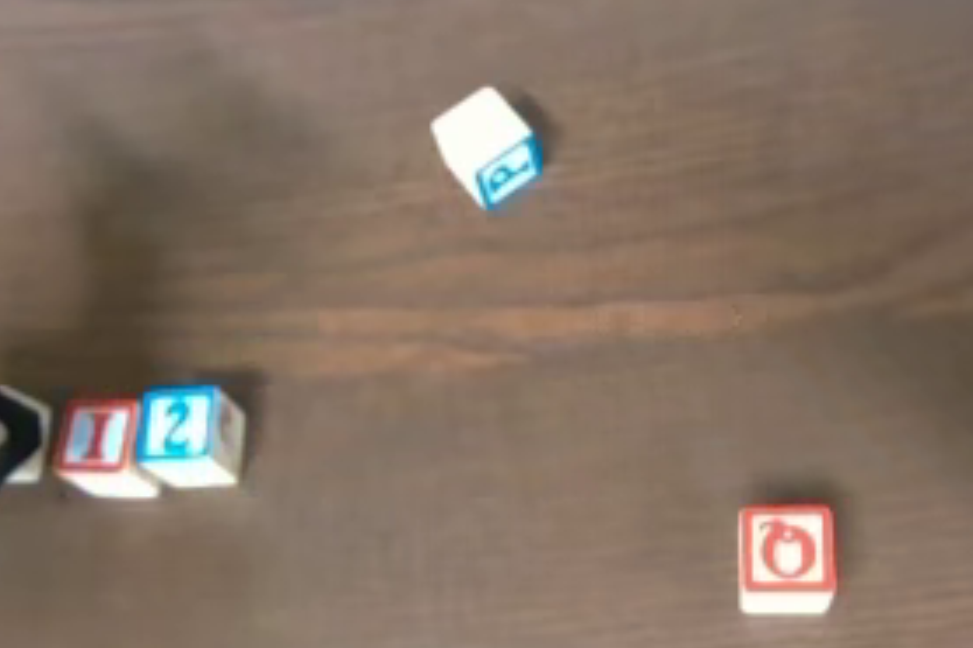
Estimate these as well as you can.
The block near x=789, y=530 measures 31 millimeters across.
